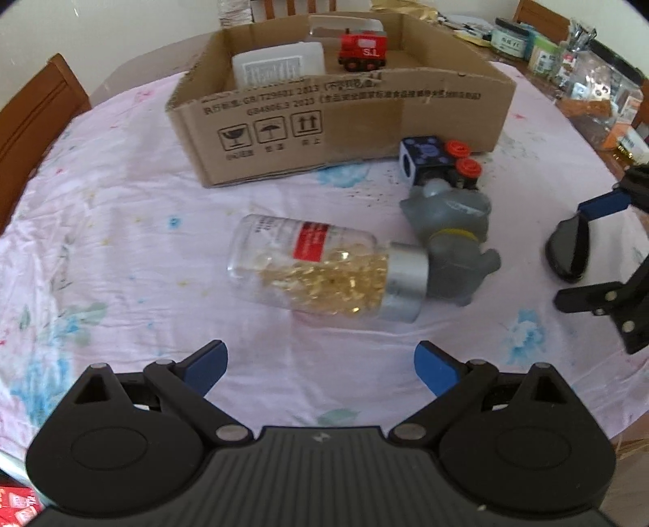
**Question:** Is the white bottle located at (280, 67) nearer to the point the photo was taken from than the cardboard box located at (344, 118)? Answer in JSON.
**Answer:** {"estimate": false}

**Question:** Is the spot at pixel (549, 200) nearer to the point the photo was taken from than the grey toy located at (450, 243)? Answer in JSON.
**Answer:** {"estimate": false}

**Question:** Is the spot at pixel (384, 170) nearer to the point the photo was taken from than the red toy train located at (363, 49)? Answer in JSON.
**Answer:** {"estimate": true}

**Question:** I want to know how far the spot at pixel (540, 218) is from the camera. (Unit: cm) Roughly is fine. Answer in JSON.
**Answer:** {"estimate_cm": 19}

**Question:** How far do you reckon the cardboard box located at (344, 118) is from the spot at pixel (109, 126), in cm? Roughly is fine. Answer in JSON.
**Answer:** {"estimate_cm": 33}

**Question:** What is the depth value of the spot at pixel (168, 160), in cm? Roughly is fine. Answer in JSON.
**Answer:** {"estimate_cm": 24}

